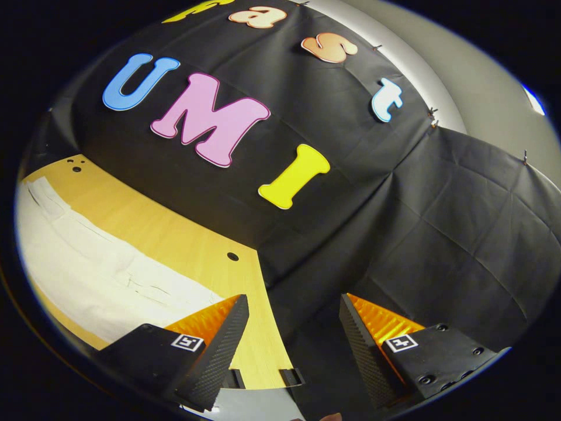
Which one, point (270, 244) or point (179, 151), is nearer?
point (179, 151)

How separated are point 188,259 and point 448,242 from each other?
99.3 centimetres

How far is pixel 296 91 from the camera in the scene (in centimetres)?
53.2

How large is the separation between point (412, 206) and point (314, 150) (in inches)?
20.28

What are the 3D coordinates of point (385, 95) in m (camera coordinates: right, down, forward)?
(0.441, -0.579, 0.570)

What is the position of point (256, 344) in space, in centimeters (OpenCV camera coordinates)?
(-7.4, 40.1, 37.6)

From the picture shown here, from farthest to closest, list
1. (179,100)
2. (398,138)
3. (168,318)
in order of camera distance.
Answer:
(398,138) > (179,100) > (168,318)

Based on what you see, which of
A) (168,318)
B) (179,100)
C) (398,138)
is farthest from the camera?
(398,138)

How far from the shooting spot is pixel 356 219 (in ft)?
2.69

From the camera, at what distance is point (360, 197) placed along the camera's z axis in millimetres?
817

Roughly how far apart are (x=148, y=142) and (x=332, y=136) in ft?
2.31

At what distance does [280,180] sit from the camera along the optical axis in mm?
705

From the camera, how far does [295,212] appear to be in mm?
810

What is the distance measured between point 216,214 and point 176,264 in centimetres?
31.5

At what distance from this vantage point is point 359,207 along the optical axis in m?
0.84

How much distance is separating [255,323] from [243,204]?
50.5 centimetres

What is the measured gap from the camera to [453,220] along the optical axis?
1.758 feet

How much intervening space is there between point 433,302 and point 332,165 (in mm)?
780

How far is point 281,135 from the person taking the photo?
619mm

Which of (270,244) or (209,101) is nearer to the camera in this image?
(209,101)

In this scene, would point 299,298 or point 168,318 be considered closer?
point 168,318

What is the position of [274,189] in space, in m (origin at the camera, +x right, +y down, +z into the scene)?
(-0.024, -0.094, 0.721)

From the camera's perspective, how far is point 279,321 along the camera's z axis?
82.8 centimetres
